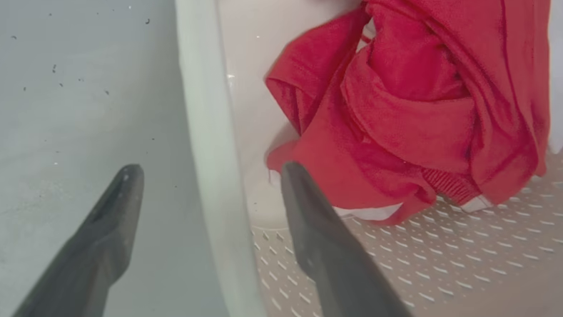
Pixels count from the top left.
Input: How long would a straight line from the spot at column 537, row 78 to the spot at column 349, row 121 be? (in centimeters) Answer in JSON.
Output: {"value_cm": 11.8}
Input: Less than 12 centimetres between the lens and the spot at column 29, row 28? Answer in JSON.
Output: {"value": false}
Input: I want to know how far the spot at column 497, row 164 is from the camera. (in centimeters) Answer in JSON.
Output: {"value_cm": 25.7}
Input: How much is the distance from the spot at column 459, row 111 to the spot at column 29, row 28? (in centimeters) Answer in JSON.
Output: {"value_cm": 29.3}
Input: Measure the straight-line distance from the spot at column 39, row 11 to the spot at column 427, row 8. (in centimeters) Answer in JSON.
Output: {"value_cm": 25.8}
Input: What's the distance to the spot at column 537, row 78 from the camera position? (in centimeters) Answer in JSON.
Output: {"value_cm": 24.4}
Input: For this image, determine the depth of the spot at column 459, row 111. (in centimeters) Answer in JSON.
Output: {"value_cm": 24.1}
